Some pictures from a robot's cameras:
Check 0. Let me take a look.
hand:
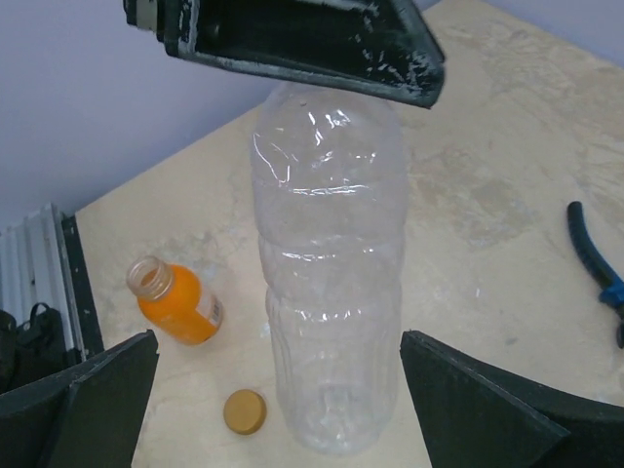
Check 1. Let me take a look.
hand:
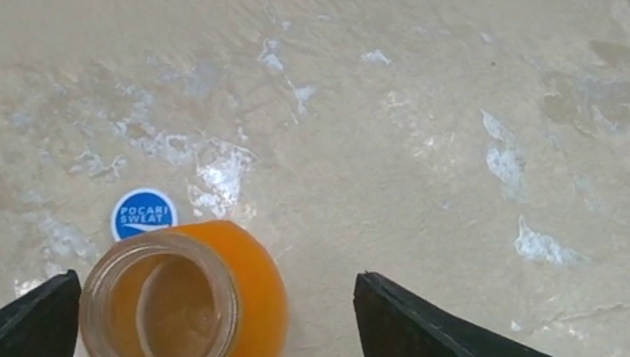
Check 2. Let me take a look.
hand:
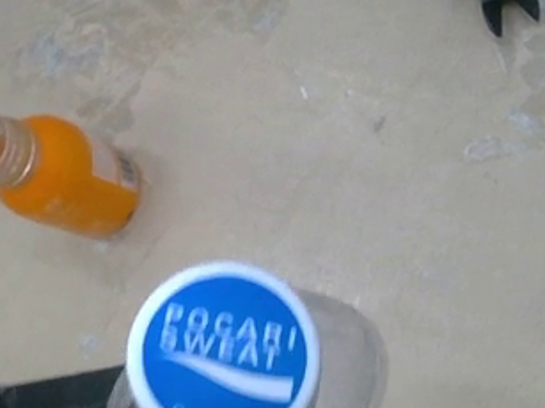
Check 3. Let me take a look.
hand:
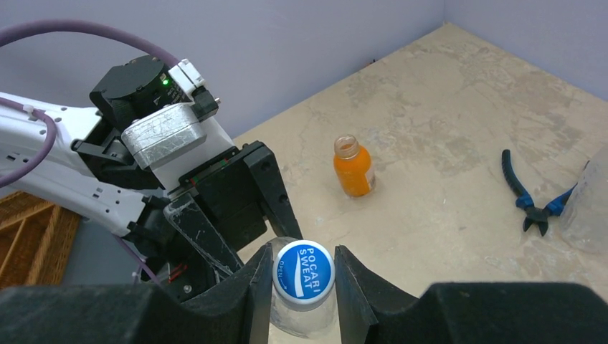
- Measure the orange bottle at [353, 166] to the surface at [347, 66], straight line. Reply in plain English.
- Around 39.9 centimetres, point to point.
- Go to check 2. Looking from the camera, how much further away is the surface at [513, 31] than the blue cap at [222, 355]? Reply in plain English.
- Something like 32.8 centimetres.
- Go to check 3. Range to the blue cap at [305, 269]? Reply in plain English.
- That's 12.9 centimetres.
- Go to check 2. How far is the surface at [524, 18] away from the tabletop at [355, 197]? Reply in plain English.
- Just about 13.3 centimetres.
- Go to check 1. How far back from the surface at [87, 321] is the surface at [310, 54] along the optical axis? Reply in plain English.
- 13.9 centimetres farther.
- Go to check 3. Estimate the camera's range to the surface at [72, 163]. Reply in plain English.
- 31.9 centimetres.
